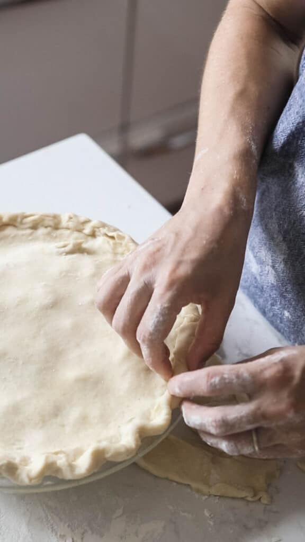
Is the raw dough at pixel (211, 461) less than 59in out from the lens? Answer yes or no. Yes.
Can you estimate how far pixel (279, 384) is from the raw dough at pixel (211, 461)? 5.4in.
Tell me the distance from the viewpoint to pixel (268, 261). 38.4in.
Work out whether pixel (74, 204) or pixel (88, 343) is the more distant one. Pixel (74, 204).
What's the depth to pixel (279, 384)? 30.2in.
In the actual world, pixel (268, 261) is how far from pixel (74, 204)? 10.3in.
